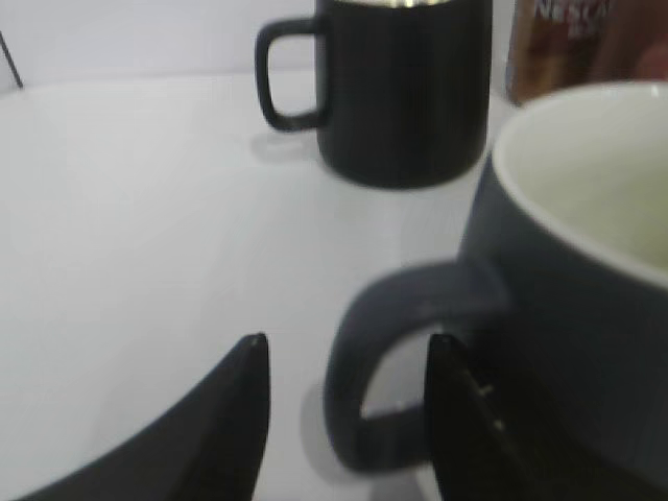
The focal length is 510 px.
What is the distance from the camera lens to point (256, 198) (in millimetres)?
250

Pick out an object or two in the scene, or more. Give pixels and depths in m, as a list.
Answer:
- cup [585, 292]: 0.083 m

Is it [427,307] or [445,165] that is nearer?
[427,307]

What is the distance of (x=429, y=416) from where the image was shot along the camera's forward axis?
112mm

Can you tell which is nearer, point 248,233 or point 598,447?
point 598,447

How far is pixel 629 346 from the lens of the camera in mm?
81

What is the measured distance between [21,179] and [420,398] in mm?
247

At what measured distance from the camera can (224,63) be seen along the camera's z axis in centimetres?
39.6

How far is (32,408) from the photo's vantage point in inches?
6.34

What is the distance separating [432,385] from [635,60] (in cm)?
18.0

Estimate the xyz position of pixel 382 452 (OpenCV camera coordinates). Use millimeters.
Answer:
(11, 51, 121)

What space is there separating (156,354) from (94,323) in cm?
3.2

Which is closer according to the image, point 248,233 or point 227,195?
point 248,233

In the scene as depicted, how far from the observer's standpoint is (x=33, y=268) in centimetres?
21.8

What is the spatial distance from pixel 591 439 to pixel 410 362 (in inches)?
2.92

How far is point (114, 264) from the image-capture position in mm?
216

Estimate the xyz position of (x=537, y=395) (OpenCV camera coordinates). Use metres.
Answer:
(0.038, 0.031, 0.098)

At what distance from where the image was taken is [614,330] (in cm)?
8.2
